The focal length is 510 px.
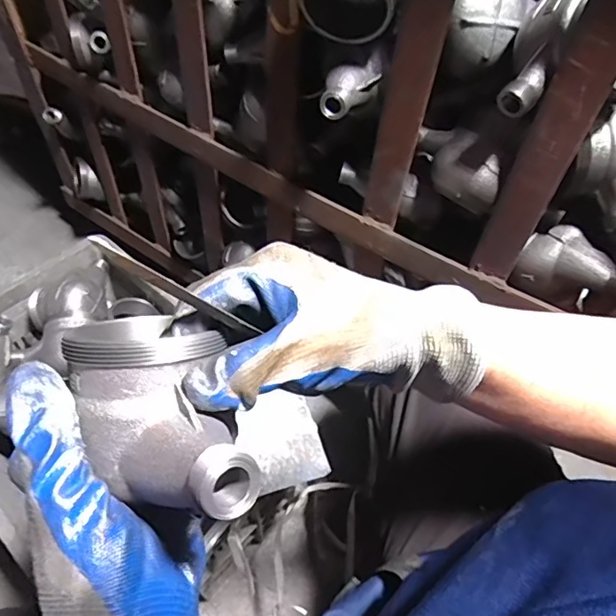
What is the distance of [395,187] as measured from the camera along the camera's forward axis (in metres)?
0.524

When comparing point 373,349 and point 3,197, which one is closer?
point 373,349

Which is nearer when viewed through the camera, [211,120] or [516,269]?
[516,269]

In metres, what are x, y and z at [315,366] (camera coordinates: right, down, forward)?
(0.003, 0.026, 0.222)

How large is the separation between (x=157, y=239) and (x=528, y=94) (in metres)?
0.703

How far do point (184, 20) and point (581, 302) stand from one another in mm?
518

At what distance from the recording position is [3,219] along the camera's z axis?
3.741 feet

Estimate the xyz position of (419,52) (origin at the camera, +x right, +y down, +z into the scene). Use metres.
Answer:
(0.094, -0.214, 0.426)

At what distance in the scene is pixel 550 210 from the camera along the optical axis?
18.66 inches

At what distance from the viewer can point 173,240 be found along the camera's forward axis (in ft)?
2.943

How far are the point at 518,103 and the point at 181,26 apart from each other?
37.6cm

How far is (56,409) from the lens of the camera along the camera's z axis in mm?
217

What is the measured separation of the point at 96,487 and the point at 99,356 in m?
0.055

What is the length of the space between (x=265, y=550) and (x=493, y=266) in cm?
54.4

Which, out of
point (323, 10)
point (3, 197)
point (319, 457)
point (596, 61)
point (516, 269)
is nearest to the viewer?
point (596, 61)

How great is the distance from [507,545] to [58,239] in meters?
1.119

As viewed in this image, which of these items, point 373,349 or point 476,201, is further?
point 476,201

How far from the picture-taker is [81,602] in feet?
0.644

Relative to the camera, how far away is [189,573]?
0.232 metres

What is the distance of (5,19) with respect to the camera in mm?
741

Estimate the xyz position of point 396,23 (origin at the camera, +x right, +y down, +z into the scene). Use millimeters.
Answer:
(73, -234, 418)

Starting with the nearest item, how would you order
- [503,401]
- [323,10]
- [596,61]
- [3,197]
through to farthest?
[503,401], [596,61], [323,10], [3,197]

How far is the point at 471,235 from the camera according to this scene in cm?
55.3
